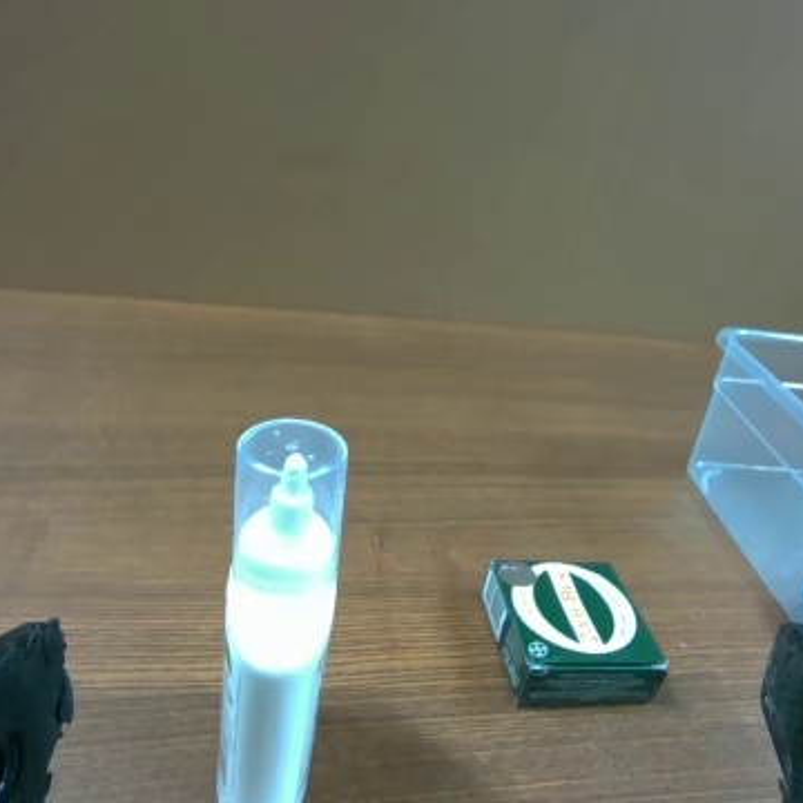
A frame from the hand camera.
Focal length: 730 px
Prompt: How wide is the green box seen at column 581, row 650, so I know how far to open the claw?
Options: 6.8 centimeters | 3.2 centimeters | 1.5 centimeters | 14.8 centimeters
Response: 6.8 centimeters

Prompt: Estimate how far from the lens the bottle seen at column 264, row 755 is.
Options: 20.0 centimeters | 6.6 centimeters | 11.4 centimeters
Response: 20.0 centimeters

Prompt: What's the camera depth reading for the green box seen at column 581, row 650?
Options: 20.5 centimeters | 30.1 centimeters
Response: 30.1 centimeters

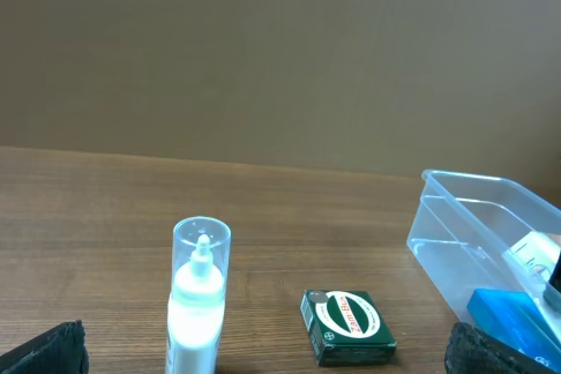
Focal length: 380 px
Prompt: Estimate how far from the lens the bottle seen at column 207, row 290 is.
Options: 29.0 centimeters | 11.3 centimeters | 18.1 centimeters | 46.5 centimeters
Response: 18.1 centimeters

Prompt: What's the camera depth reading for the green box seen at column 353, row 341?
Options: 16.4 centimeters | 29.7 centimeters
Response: 29.7 centimeters

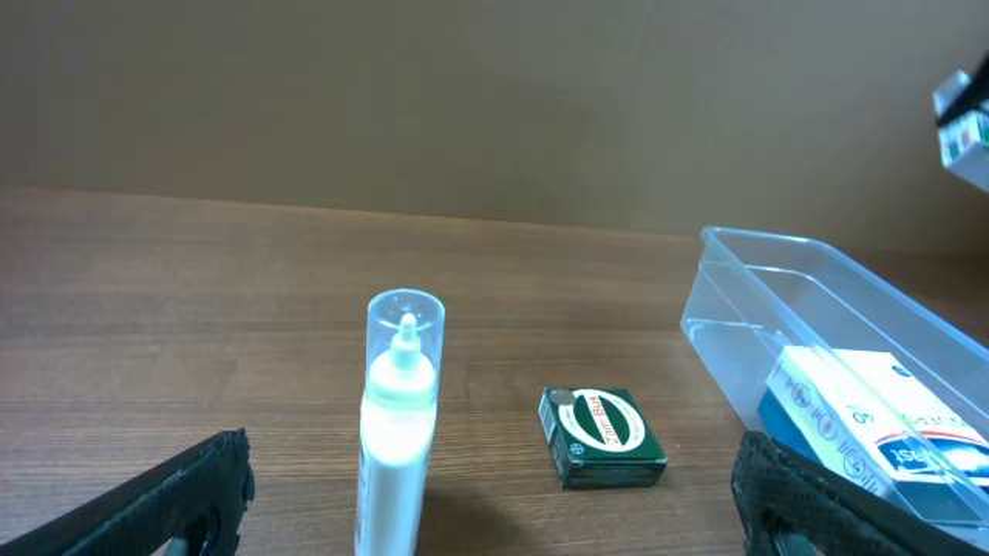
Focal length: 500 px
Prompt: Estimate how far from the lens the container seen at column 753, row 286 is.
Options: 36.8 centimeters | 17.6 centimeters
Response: 36.8 centimeters

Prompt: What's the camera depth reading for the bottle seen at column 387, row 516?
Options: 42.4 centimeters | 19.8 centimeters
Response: 19.8 centimeters

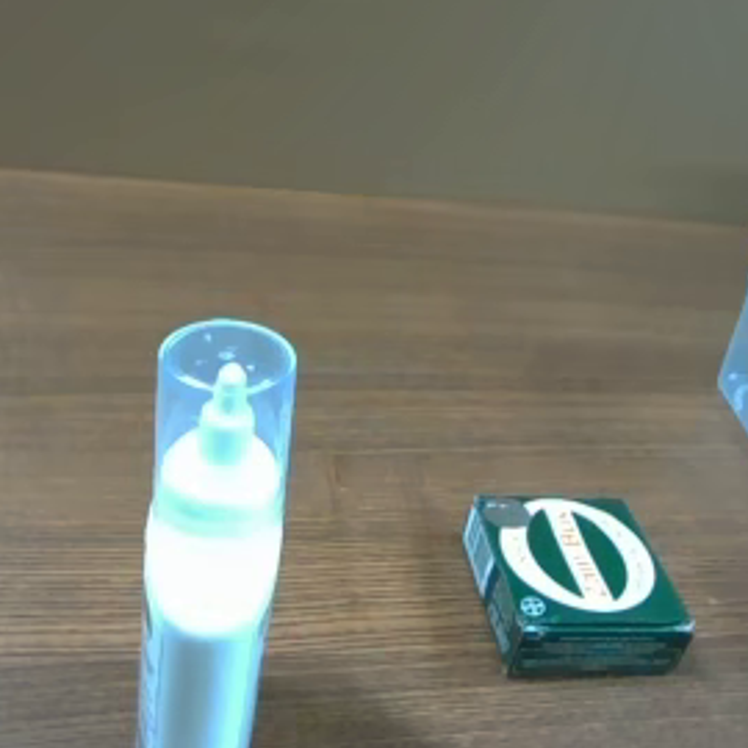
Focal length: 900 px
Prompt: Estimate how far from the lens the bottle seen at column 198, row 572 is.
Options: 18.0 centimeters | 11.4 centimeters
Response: 18.0 centimeters

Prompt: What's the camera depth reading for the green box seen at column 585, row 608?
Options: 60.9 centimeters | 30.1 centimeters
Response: 30.1 centimeters

